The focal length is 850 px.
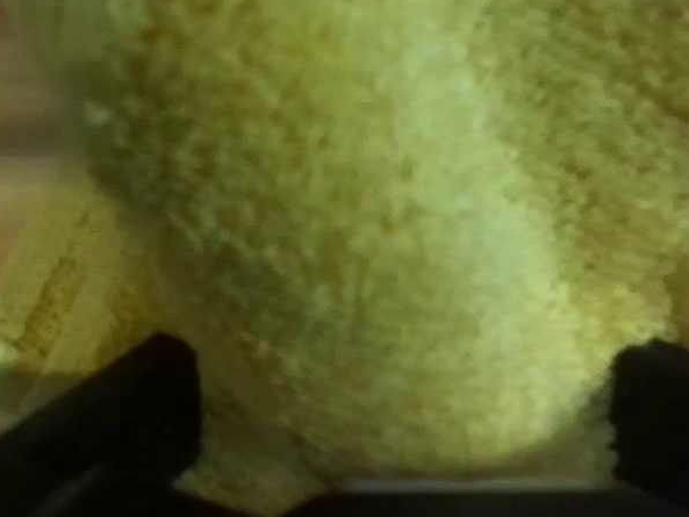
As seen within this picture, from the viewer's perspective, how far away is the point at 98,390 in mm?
113

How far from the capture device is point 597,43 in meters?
0.12

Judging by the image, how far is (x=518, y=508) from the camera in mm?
96

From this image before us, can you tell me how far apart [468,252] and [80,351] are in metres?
0.06

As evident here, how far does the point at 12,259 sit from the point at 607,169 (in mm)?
87

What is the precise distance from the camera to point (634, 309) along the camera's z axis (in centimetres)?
13.1

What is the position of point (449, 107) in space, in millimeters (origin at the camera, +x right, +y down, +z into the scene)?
(14, -20, 116)

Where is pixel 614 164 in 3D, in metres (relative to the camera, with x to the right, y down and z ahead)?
(0.037, -0.013, 0.123)

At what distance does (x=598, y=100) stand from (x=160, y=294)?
0.222 ft

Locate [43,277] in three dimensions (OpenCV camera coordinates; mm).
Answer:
(-46, 3, 125)

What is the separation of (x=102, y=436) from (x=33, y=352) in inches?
0.98

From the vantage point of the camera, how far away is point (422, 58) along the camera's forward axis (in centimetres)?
11.3

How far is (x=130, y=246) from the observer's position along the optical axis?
0.12 m

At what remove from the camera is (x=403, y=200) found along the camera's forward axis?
0.381 ft

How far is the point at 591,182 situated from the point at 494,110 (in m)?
0.02

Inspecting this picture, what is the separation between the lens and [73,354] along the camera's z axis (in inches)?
5.03

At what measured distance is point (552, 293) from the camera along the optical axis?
127 mm
